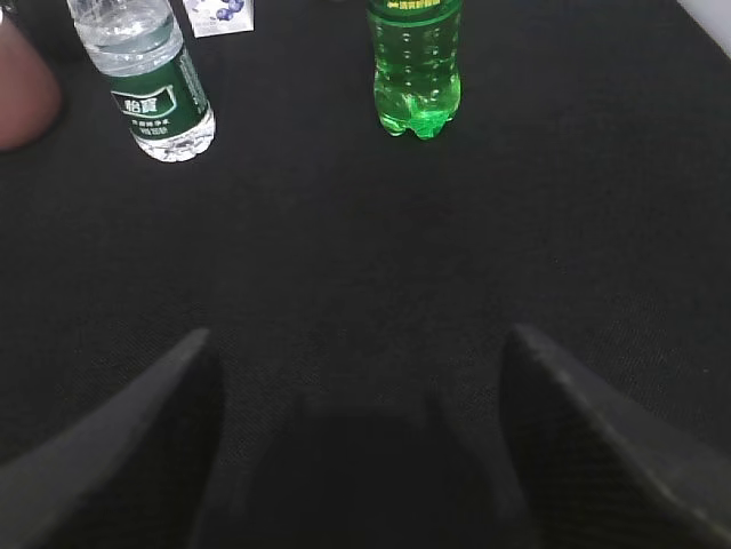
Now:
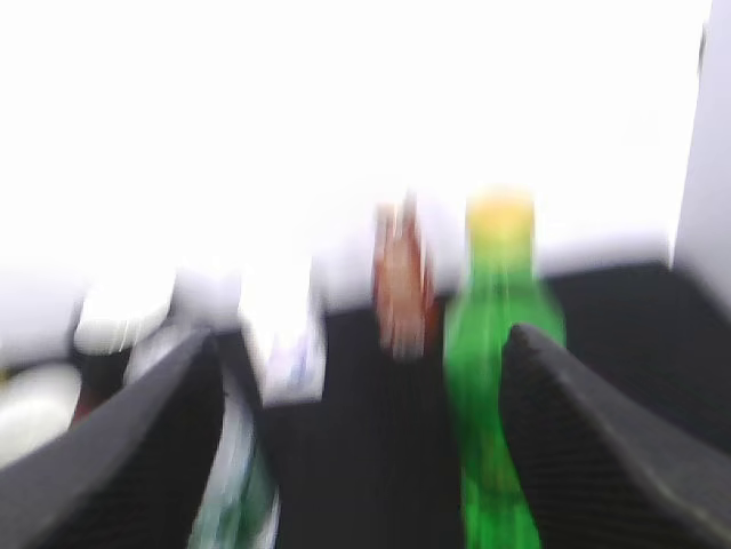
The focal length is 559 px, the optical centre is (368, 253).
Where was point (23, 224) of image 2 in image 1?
out of view
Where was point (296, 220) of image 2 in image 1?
out of view
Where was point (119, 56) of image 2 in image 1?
out of view
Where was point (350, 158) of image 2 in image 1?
out of view
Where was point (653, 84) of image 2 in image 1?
out of view
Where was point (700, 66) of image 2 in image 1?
out of view
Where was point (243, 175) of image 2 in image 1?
out of view
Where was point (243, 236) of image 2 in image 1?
out of view
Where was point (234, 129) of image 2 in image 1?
out of view
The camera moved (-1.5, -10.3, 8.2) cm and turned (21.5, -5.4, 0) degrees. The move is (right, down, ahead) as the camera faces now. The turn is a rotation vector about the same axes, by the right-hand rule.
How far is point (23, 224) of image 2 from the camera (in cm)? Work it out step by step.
Match in image 1: out of view, so can't triangulate
Depth by eye: about 49.1 cm
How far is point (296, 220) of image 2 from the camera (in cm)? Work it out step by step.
Match in image 1: out of view, so can't triangulate
Depth by eye: about 49.8 cm
